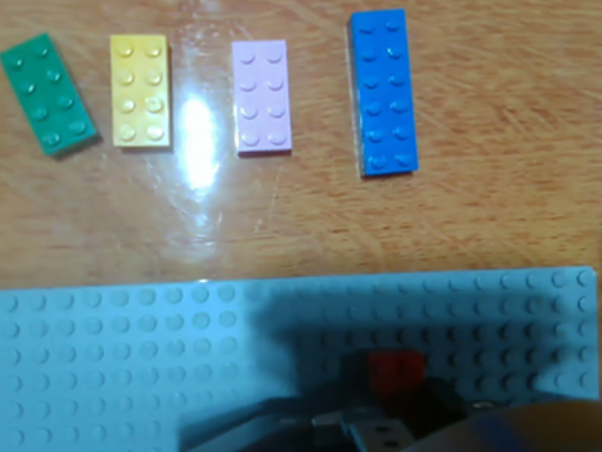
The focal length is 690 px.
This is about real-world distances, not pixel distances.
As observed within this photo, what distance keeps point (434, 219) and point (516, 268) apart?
0.030m

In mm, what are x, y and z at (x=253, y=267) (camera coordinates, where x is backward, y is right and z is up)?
(-213, -15, -13)

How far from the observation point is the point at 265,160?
214 millimetres

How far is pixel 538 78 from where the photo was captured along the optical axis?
0.729 ft

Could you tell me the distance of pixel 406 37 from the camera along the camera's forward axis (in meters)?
0.218

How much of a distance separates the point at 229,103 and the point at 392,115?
5.0 centimetres

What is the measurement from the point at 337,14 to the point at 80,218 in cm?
10.1

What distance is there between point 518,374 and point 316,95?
0.107m

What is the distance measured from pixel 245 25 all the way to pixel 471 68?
7.2cm

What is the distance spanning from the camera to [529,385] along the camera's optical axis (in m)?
0.219

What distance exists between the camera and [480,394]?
0.217 m

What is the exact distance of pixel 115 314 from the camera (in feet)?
0.680

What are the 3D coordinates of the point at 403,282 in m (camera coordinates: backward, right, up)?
(-0.214, 0.032, -0.017)

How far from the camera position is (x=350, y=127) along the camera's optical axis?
21.7cm

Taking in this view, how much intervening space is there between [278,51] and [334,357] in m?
0.094

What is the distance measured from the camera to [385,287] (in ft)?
0.700

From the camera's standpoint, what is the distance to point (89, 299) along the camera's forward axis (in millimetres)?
207

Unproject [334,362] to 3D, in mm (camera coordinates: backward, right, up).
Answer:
(-213, 10, -42)
